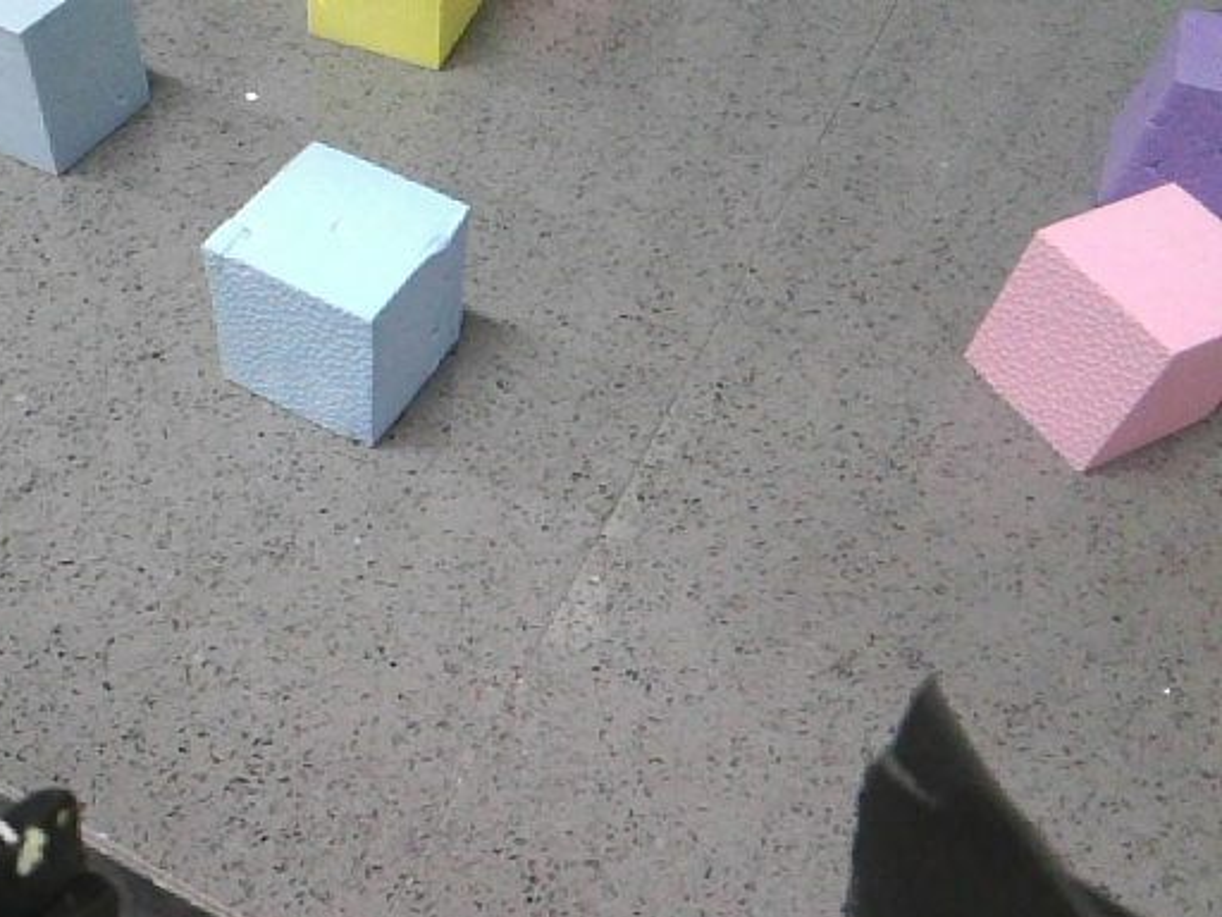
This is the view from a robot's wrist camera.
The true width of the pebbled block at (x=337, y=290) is 9.0 cm.
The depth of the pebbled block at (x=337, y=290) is 34.7 cm.
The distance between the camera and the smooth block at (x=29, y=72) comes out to 42.1 cm.
